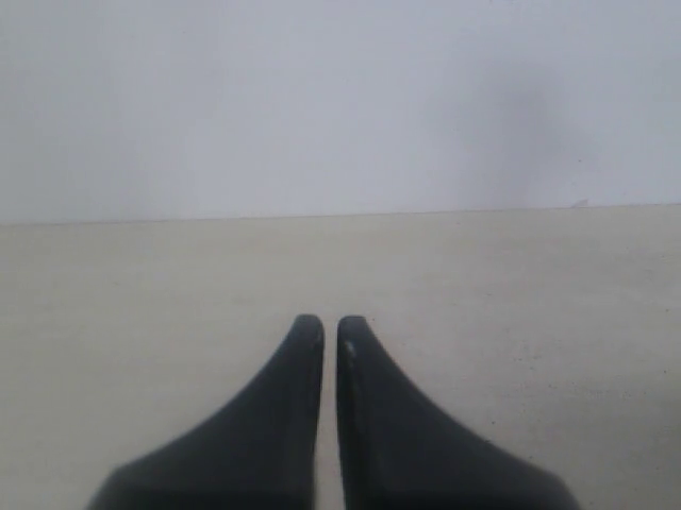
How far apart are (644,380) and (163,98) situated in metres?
0.509

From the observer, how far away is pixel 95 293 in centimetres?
50.6

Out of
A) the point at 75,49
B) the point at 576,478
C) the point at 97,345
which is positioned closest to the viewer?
the point at 576,478

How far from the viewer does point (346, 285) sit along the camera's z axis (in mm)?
505

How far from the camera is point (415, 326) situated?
17.65 inches

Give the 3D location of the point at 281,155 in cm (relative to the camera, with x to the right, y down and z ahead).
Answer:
(-6.5, -8.7, 59.6)

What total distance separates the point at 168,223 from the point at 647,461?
0.529 meters

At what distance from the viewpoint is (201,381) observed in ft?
1.273

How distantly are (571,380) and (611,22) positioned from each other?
0.394 m

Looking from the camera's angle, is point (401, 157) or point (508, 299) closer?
point (508, 299)

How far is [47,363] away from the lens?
418 mm

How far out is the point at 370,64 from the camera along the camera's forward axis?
22.08 inches

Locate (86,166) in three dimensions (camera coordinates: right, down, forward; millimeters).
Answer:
(-278, -72, 584)

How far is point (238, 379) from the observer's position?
1.272 feet

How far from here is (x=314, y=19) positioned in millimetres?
538

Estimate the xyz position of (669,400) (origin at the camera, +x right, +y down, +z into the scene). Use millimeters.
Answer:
(230, 117, 367)

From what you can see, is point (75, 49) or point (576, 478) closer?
point (576, 478)

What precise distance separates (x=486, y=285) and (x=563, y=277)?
0.077 meters

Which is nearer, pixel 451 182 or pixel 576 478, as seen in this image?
pixel 576 478

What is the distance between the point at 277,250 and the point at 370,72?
0.712 ft

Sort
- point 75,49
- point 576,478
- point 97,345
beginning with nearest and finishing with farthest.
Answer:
point 576,478
point 97,345
point 75,49

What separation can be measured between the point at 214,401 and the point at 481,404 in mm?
188

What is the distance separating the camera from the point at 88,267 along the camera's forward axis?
55.3cm
